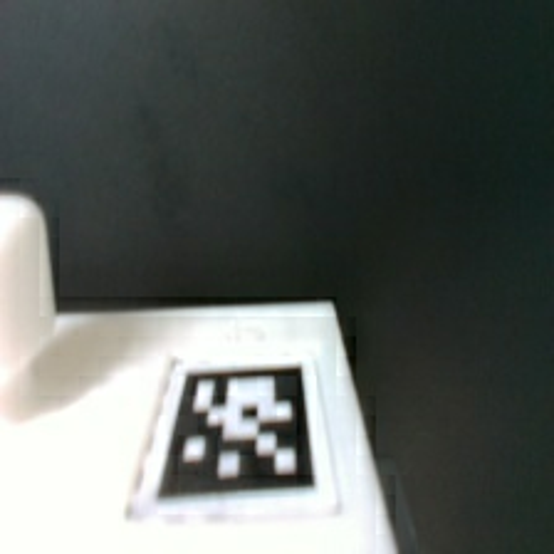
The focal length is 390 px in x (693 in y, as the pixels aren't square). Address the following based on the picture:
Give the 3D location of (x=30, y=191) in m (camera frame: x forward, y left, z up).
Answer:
(0.090, 0.058, 0.010)

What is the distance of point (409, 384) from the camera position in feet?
0.336

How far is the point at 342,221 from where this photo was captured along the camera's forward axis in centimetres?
9.5

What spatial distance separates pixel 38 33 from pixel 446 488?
118 mm

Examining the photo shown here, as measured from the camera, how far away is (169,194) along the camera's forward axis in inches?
3.62

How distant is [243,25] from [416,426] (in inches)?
2.83

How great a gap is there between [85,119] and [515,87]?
0.325 feet

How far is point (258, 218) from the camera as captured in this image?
9.4cm

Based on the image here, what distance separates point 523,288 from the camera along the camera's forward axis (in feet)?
0.326

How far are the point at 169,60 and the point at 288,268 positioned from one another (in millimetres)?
38

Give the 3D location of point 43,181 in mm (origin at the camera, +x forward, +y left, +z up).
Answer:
(90, 55, 12)

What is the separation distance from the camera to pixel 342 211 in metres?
0.094

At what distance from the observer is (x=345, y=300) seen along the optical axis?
9.8cm

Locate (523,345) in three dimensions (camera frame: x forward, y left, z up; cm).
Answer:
(10.2, -6.3, -1.1)

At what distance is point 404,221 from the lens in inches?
3.76

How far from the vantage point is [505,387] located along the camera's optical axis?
4.07 inches

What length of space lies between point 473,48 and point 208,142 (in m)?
0.062

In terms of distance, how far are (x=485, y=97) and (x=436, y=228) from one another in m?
0.020
